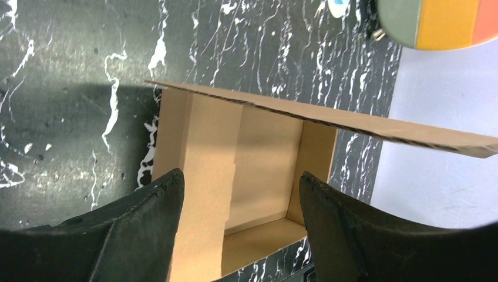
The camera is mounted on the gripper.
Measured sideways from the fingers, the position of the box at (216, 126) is 0.022 metres left.
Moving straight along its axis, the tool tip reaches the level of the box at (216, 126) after 0.071 metres.
